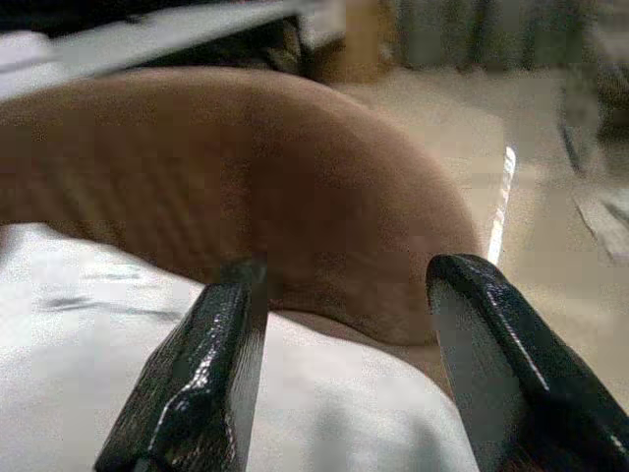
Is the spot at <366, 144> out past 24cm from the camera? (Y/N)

Y

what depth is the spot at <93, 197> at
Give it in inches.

Close to 21.4in.

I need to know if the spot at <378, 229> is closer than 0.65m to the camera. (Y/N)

Y

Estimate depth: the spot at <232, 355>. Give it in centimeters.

Roughly 6.4cm from the viewpoint.

